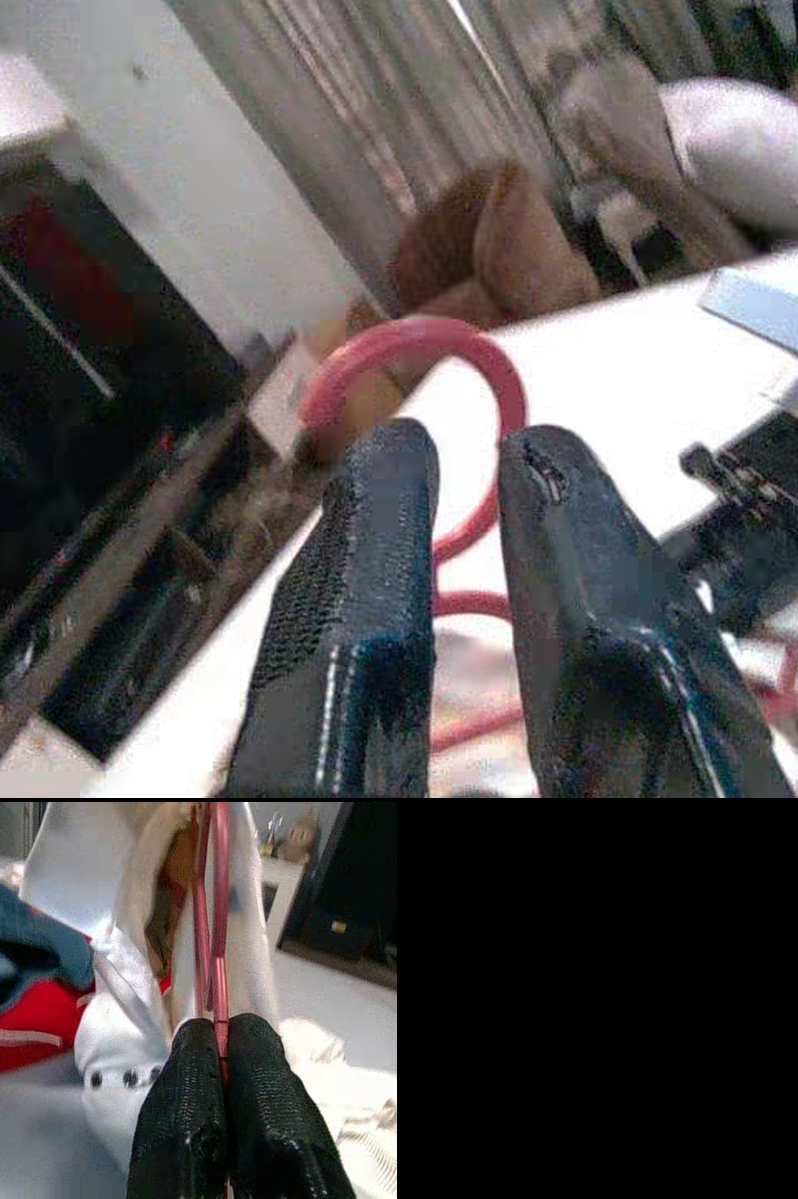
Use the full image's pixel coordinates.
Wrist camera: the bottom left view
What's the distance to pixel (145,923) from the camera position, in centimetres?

18.8 centimetres

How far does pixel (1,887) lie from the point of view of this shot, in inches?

12.9 inches

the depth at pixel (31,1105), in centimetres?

24.0 centimetres

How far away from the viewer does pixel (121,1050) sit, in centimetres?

24.7 centimetres

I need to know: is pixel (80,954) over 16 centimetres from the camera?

Yes

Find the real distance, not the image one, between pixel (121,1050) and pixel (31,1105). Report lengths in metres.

0.075 metres

